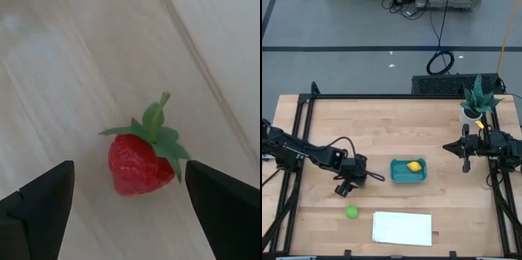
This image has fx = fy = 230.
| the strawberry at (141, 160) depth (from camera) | 9.5 cm. |
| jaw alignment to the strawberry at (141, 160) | Right 0.3 cm, then up 1.2 cm. |
